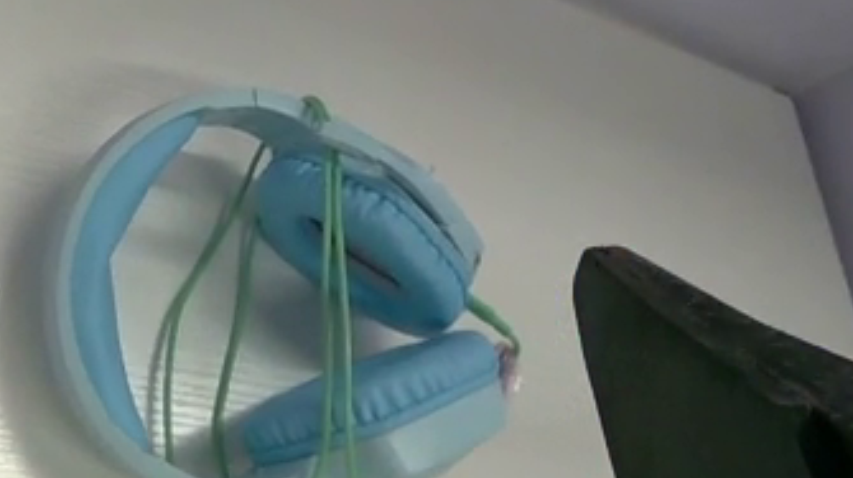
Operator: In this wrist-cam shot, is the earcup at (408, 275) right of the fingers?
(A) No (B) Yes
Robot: B
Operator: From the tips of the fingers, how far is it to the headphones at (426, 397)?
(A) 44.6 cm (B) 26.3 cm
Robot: B
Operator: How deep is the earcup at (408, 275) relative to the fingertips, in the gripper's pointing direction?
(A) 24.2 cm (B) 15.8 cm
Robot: B
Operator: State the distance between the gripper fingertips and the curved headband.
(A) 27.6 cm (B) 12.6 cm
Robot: A
